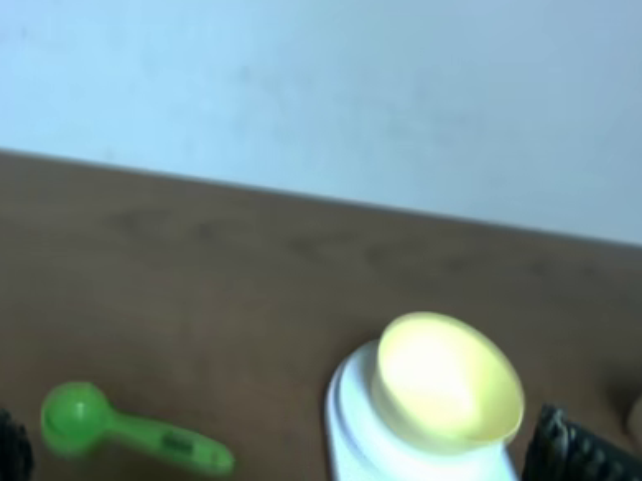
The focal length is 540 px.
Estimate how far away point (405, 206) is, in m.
0.73
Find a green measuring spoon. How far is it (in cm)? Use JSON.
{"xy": [83, 420], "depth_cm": 37.5}
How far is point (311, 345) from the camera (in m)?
0.51
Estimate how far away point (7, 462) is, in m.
0.09
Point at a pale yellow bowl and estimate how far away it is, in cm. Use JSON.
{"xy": [445, 391], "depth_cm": 45.4}
